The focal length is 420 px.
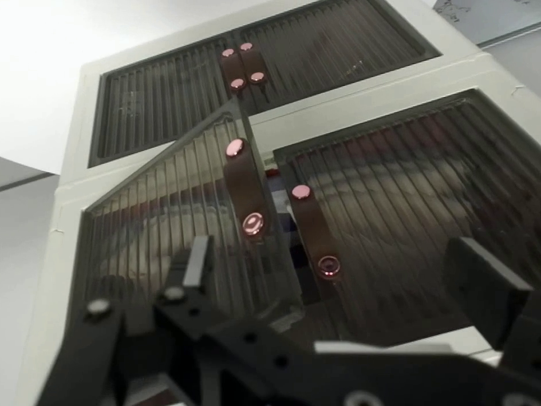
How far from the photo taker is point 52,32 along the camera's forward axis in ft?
1.927

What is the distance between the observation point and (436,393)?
0.087 m

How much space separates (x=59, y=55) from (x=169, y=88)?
0.213 metres

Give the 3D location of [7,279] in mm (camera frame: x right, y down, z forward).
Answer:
(-518, 150, 800)

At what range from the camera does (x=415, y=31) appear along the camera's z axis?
480 mm

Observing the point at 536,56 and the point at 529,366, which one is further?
the point at 536,56

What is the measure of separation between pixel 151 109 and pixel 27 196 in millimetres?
613

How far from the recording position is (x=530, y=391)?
0.254 ft

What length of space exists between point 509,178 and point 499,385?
0.988 ft

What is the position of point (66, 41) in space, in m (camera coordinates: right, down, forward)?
(-0.298, -0.236, 0.599)

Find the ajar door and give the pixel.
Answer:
[168,198]

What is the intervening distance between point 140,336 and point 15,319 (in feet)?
2.548

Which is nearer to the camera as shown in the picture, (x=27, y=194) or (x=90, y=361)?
(x=90, y=361)

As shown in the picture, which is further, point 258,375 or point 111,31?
point 111,31

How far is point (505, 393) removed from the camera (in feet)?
0.252

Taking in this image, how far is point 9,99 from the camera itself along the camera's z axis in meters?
0.644

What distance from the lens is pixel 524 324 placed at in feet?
0.331

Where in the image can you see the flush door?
[397, 193]

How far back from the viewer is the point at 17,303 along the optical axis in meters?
0.756
